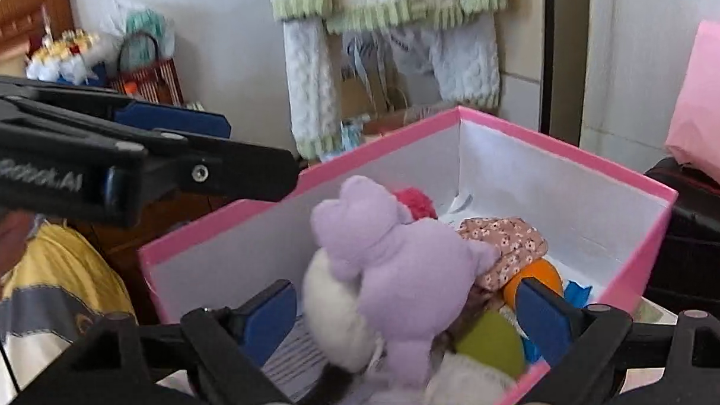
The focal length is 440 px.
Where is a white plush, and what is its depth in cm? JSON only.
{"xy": [333, 318], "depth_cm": 26.0}
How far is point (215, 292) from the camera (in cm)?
27.8
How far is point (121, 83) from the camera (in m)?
1.050
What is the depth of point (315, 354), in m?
0.295
